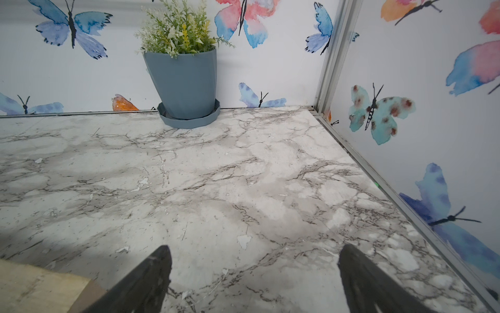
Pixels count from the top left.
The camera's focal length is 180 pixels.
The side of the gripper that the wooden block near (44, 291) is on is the left.
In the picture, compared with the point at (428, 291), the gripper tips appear higher.
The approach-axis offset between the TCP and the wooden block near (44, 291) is 0.5cm.
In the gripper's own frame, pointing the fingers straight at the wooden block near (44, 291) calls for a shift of 14.3cm to the left and 4.4cm down.
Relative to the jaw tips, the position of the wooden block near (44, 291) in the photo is lower.
